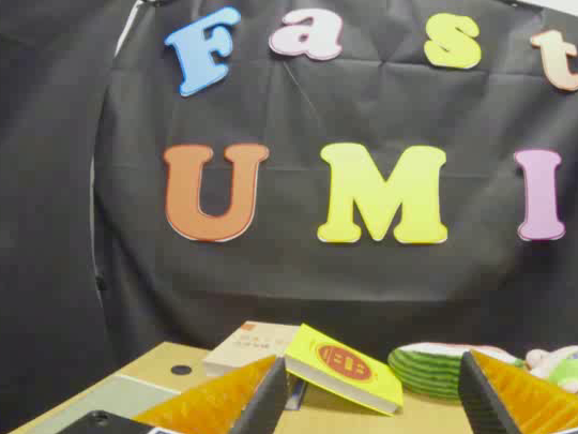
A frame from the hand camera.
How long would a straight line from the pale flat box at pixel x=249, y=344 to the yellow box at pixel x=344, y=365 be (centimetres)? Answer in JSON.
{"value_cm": 21.1}

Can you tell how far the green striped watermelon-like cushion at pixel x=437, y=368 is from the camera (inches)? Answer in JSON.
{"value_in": 23.0}

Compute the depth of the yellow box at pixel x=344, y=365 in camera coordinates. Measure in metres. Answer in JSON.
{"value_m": 0.641}

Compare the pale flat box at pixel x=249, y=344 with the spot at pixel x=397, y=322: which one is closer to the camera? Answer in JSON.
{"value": "pale flat box at pixel x=249, y=344"}

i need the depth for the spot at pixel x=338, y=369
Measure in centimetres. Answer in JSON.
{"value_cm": 62.0}

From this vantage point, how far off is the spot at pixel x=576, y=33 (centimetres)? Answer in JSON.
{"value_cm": 74.7}

